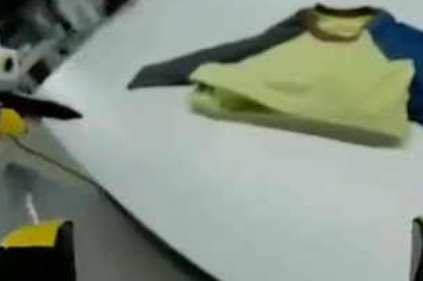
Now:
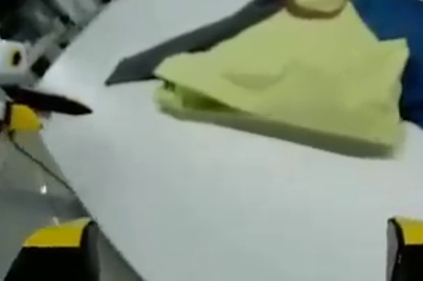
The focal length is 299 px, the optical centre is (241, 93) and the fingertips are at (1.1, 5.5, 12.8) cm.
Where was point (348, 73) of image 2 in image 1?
[364, 84]
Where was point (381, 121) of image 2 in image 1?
[391, 121]
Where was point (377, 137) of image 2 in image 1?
[389, 132]
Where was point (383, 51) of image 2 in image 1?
[393, 68]
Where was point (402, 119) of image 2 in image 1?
[409, 120]
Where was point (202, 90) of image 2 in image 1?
[245, 93]
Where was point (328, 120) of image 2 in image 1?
[348, 120]
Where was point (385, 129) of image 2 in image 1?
[394, 127]
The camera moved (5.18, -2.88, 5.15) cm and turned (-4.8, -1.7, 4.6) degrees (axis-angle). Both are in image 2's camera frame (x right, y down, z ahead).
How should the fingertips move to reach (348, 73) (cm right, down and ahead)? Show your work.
In image 1: (364, 84)
Lens distortion: too large to triangulate
Estimated depth ~ 23.2 cm
Right of the camera ~ 8.7 cm
Down from the camera ~ -1.7 cm
Offset = (right, down, depth) - fingertips = (8.7, -1.7, 23.2) - (1.1, 5.5, 12.8) = (7.6, -7.2, 10.4) cm
Between the fingers? no
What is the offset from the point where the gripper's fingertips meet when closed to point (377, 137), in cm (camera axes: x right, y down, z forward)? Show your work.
In image 1: (389, 132)
Lens distortion: large, but it mostly cancels out here
Without the rotation = (389, 132) rotated by (4.8, 1.7, -4.6) degrees = (401, 95)
Disparity in y = 95 - 137 = -42 px
Pixels from centre = 95 - 93 = 2 px
Depth = (focal length * move down - pixels from centre * move ahead) / disparity = (299 * (-2.88) - 2 * 5.15) / (-42) = (-861.12 - 10.3) / (-42) = -871.42 / (-42) = 20.7 cm
Right of the camera ~ 10.3 cm
Down from the camera ~ 3.3 cm
Offset = (right, down, depth) - fingertips = (10.3, 3.3, 20.7) - (1.1, 5.5, 12.8) = (9.2, -2.2, 7.9) cm
Between the fingers? no
